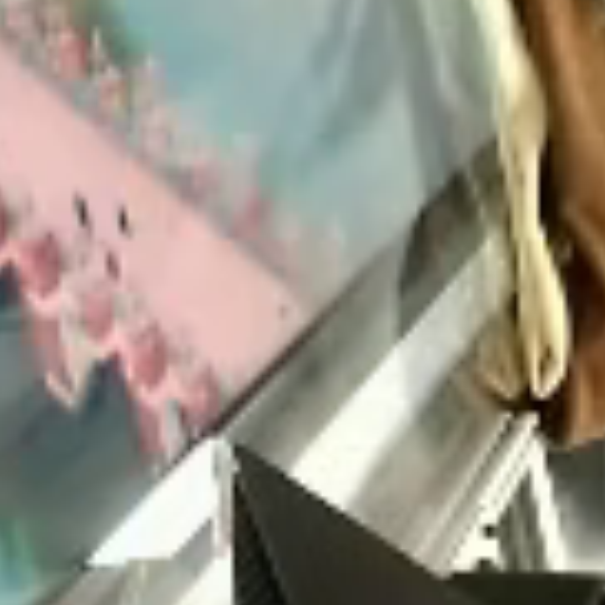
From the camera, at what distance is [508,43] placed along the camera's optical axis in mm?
865

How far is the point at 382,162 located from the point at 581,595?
0.697 feet

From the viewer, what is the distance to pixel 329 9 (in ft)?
2.32

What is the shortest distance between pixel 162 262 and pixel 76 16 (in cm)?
9.7

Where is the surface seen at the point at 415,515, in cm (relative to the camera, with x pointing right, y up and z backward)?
(5.3, -10.1, -77.3)

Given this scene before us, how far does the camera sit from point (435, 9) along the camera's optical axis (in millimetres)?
827

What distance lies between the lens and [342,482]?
2.305 feet

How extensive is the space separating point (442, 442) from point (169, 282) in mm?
273

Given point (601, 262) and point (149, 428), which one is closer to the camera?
point (149, 428)

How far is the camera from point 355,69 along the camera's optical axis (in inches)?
28.75

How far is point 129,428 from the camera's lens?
0.55 meters

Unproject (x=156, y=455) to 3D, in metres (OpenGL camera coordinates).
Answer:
(-0.052, -0.054, -0.568)

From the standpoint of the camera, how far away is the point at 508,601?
0.72 metres

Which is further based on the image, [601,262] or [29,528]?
[601,262]

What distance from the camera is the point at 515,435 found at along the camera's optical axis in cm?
87.5

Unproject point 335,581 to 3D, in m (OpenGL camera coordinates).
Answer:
(0.003, -0.024, -0.140)

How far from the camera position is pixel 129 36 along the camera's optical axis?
0.55m

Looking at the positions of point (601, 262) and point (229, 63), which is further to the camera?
point (601, 262)

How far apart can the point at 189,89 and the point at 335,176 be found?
0.439 feet

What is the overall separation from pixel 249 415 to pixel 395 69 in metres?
0.22

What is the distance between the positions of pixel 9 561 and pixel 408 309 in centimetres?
33.6
